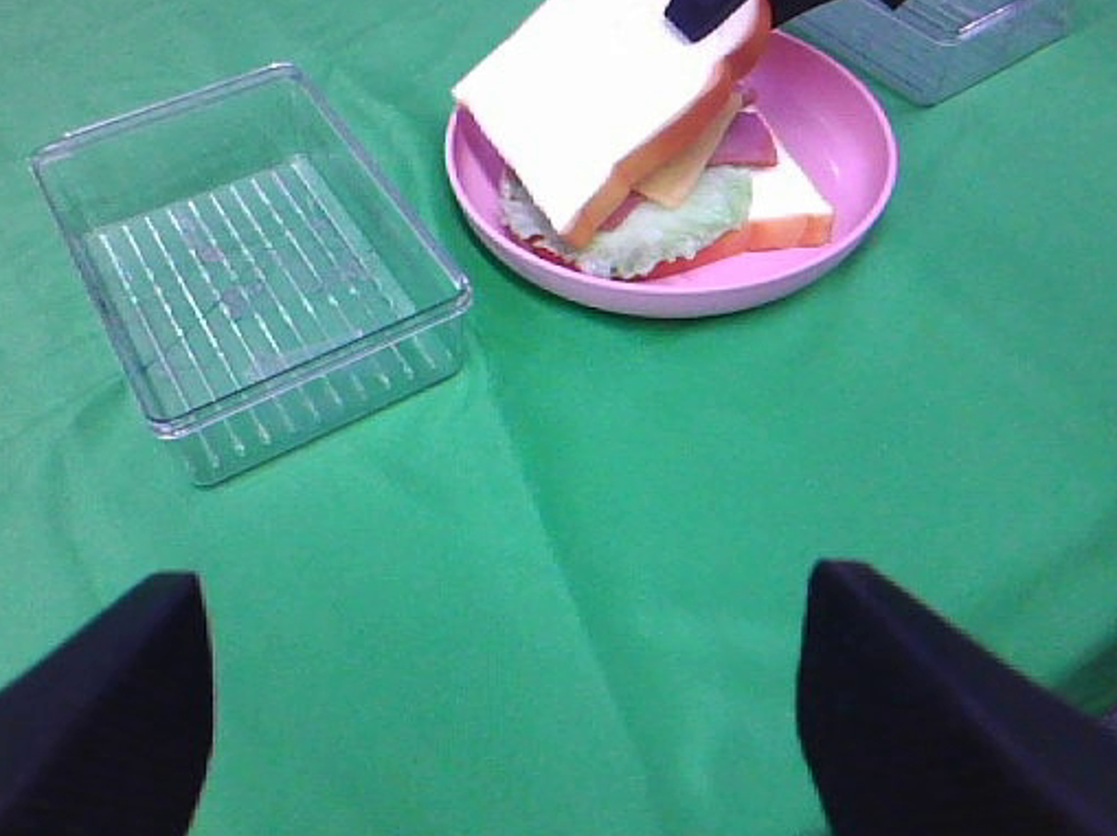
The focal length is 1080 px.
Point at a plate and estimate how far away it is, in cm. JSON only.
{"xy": [824, 115], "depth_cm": 54.1}
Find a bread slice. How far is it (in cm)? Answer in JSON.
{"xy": [595, 93], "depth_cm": 47.2}
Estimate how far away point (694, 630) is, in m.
0.382
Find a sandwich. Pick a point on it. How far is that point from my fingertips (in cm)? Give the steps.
Where the fingertips would meet: at (499, 642), depth ≈ 12.1 cm
Sandwich: at (648, 170), depth ≈ 46.7 cm
Forward = object depth - fingertip depth = 46.7 - 12.1 = 34.6 cm
Right of the fingertips ≈ 6.4 cm
Down from the fingertips ≈ -11.3 cm
Distance = sqrt(forward^2 + right^2 + down^2) = sqrt(34.6^2 + 6.4^2 + (-11.3)^2) = 37.0 cm
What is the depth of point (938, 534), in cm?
40.4
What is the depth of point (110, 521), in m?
0.420
